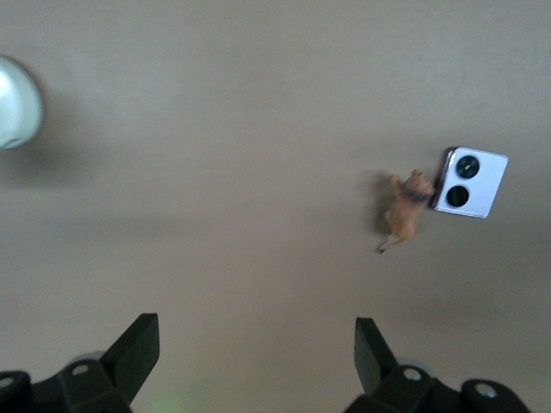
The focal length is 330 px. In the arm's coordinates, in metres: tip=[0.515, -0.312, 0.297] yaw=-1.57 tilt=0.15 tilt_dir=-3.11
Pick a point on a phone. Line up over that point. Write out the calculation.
Phone: at (468, 183)
Going straight down, the gripper lands at: (269, 204)
Offset right in the image ≈ 0.261 m
Offset up in the image ≈ 0.028 m
Image right, in the arm's axes = (cos(yaw), sin(yaw)) = (cos(-1.57), sin(-1.57)) = (0.001, -1.000)
Image up, in the arm's axes = (-sin(yaw), cos(yaw)) = (1.000, 0.001)
Move = offset right * image right + offset up * image up = 0.261 * (0.001, -1.000) + 0.028 * (1.000, 0.001) = (0.028, -0.261) m
New position = tip + move = (0.515, -0.312) + (0.028, -0.261) = (0.543, -0.573) m
Distance to move = sqrt(0.028^2 + (-0.261)^2) = 0.262 m
Lined up to begin with (within 0.02 m)? 0.262 >= 0.02, so no
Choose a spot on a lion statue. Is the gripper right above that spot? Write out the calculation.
Lion statue: at (404, 209)
Going straight down, the gripper lands at: (269, 204)
Offset right in the image ≈ 0.165 m
Offset up in the image ≈ 0.003 m
Image right, in the arm's axes = (cos(yaw), sin(yaw)) = (cos(-1.57), sin(-1.57)) = (0.001, -1.000)
Image up, in the arm's axes = (-sin(yaw), cos(yaw)) = (1.000, 0.001)
Move = offset right * image right + offset up * image up = 0.165 * (0.001, -1.000) + 0.003 * (1.000, 0.001) = (0.003, -0.165) m
New position = tip + move = (0.515, -0.312) + (0.003, -0.165) = (0.518, -0.477) m
Distance to move = sqrt(0.003^2 + (-0.165)^2) = 0.165 m
Lined up (within 0.02 m)? 0.165 >= 0.02, so no
